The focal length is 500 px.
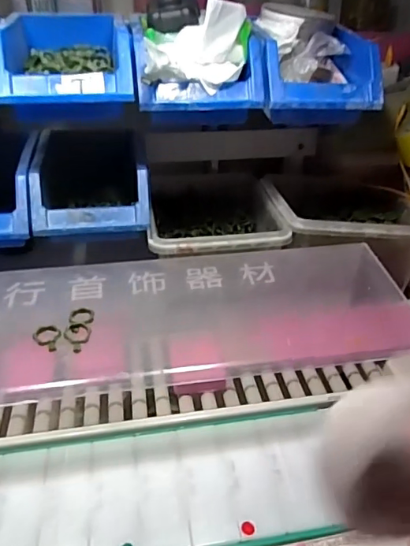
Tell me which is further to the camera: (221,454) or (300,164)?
(300,164)

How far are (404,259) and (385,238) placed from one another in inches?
2.12

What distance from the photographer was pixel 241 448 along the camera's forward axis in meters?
0.44

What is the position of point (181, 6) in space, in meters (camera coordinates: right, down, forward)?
(-0.022, -0.259, 0.484)

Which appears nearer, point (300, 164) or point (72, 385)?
point (72, 385)

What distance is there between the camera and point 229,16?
0.46 meters

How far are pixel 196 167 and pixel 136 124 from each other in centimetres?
10.5

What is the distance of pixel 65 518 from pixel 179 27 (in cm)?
44.5

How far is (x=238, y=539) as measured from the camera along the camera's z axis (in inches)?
14.90

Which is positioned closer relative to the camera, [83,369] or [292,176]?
[83,369]

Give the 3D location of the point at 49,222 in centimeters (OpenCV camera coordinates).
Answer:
(-15.9, -5.2, 51.5)

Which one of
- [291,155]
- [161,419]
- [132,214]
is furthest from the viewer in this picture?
[291,155]

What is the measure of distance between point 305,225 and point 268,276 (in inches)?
3.38

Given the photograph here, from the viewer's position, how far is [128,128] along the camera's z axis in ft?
2.06

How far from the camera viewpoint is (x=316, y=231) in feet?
1.82

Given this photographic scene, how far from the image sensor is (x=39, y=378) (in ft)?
1.70

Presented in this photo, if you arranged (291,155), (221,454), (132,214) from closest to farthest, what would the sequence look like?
(221,454) < (132,214) < (291,155)

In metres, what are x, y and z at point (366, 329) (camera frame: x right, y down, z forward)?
(0.188, 0.066, 0.567)

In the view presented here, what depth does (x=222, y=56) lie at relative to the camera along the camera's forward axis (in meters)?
0.47

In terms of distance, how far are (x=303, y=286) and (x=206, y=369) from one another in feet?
0.51

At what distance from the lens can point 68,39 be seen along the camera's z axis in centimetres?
57.4

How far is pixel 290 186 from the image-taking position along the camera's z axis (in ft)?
2.31

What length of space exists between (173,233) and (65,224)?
16.0 centimetres
